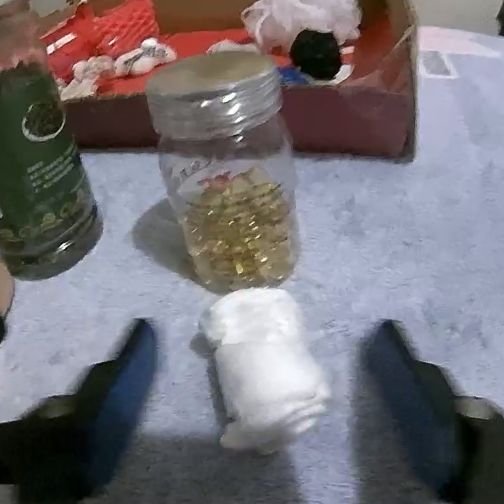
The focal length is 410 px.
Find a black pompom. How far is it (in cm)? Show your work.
Pixel: (317, 55)
Endpoints: (288, 51), (342, 59)
Apparent size = √((342 − 288)² + (59 − 51)²) = 55 px
Physical size ≈ 3.8 cm
Distance = focal length × physical size ÷ apparent size = 410 × 3.8 ÷ 55 = 28.3 cm
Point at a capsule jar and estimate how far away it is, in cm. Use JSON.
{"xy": [230, 178], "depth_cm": 11.6}
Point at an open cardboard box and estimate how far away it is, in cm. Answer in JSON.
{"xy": [344, 119], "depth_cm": 18.2}
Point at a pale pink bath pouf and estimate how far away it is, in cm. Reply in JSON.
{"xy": [305, 8], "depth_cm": 29.2}
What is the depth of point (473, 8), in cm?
101.1
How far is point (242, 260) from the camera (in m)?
0.136
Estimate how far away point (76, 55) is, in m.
0.365
